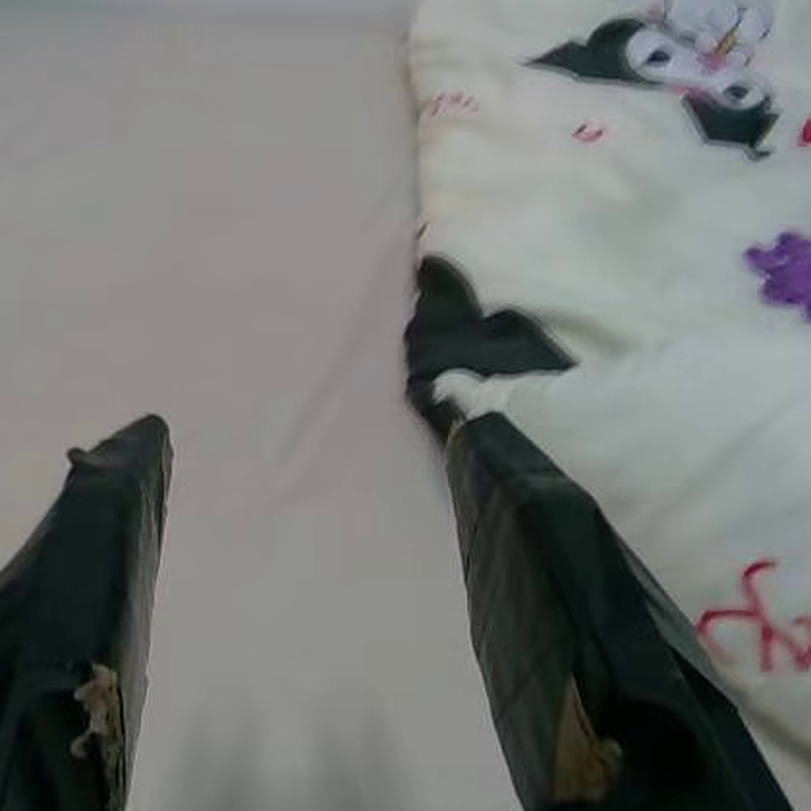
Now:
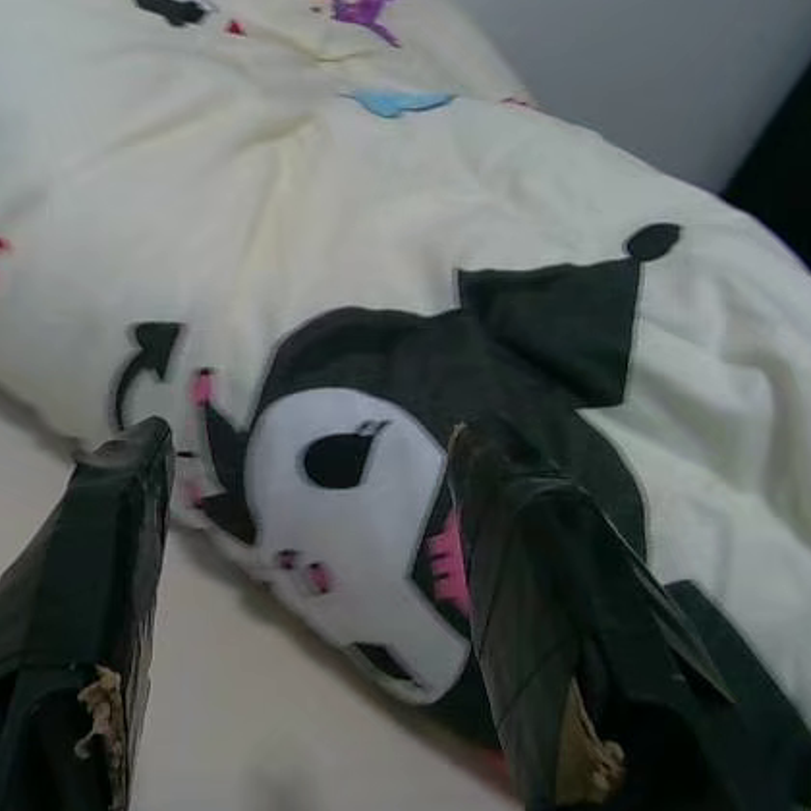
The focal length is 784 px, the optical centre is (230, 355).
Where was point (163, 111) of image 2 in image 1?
out of view
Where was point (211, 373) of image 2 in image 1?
out of view
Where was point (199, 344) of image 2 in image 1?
out of view
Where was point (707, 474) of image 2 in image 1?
out of view
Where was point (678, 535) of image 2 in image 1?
out of view
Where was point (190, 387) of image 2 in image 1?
out of view
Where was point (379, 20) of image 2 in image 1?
out of view
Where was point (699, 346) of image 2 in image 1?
out of view
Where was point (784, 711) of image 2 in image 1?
out of view
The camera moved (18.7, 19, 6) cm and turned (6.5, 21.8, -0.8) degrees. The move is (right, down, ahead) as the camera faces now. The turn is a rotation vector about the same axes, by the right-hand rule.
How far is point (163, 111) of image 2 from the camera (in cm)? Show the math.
Match in image 1: out of view, so can't triangulate
Estimated depth ≈ 31.8 cm
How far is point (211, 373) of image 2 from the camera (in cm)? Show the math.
Match in image 1: out of view, so can't triangulate
Estimated depth ≈ 24.9 cm
